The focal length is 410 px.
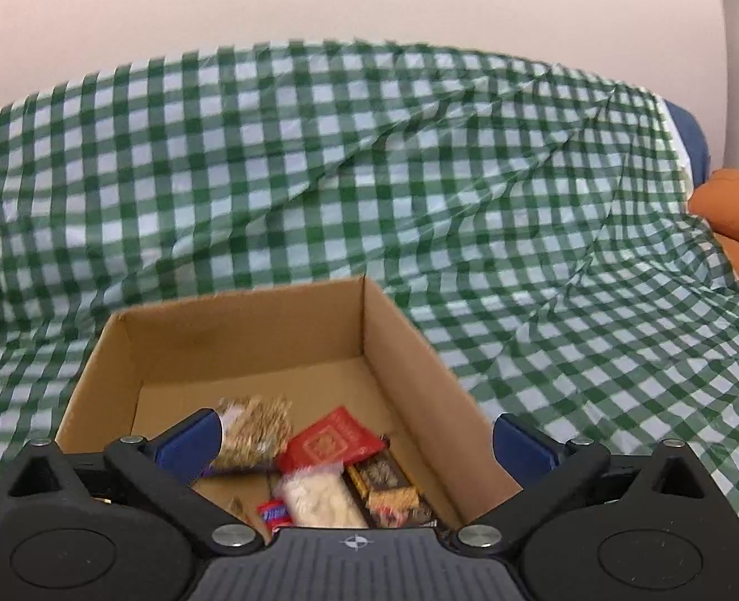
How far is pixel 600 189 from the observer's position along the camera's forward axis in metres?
0.805

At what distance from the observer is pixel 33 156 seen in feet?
1.656

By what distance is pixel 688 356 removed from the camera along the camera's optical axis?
508 millimetres

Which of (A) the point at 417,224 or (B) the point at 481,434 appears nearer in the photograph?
(B) the point at 481,434

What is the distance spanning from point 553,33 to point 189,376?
1.048 meters

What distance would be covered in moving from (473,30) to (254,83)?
18.96 inches

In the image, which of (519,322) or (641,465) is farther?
(519,322)

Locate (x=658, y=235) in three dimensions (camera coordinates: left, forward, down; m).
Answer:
(-0.711, 0.840, -0.166)

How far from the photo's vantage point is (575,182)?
2.586ft

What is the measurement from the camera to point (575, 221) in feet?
2.570

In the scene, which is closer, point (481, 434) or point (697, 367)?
point (481, 434)

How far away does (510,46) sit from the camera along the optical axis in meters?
0.769

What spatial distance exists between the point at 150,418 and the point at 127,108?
0.495 metres

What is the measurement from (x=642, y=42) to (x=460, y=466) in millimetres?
1339

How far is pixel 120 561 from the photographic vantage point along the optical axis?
42 mm

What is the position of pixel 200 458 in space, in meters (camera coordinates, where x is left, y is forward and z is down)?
(0.049, 0.108, 0.046)

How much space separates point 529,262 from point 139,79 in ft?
2.519

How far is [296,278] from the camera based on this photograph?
0.663 meters

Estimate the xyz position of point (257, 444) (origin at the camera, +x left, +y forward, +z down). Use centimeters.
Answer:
(8.6, 30.2, 11.1)

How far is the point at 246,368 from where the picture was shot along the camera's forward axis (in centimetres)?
46.4

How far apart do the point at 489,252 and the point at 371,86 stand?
36.2cm

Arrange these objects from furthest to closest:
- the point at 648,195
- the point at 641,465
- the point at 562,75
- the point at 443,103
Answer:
the point at 648,195 > the point at 562,75 > the point at 443,103 > the point at 641,465

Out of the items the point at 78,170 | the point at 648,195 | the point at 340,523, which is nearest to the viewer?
the point at 340,523
